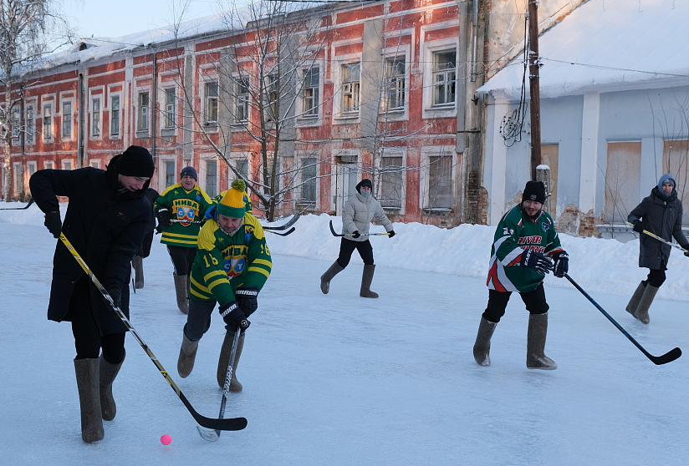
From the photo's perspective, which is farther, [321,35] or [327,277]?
[321,35]

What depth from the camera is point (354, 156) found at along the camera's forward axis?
28.0m

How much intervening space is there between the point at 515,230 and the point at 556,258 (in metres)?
0.40

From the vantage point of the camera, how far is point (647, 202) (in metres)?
10.7

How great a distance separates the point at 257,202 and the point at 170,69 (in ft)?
23.8

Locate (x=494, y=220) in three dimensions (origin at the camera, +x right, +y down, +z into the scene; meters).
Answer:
(3.98, -0.34, 24.14)

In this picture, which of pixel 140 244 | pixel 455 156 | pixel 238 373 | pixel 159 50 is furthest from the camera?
pixel 159 50

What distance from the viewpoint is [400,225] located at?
789 inches

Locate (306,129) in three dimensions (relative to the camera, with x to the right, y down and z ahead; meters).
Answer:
(-1.24, -3.37, 29.60)

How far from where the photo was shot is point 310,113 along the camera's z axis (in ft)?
96.2

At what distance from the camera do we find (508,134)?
78.4 feet

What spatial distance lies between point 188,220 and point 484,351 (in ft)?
12.4

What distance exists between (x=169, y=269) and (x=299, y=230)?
6.41 m

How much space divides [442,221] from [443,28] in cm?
540

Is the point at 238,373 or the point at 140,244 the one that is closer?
the point at 140,244

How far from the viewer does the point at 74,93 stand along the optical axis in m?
42.0

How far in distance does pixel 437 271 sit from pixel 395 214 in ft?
32.6

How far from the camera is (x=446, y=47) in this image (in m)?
25.7

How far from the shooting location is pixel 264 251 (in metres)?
5.97

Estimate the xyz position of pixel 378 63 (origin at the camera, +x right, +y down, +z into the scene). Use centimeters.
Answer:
(101, -507, 2734)

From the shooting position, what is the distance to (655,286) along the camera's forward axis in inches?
404

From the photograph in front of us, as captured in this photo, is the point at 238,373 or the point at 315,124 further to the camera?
the point at 315,124

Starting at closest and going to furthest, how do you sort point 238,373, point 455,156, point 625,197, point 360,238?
point 238,373
point 360,238
point 625,197
point 455,156
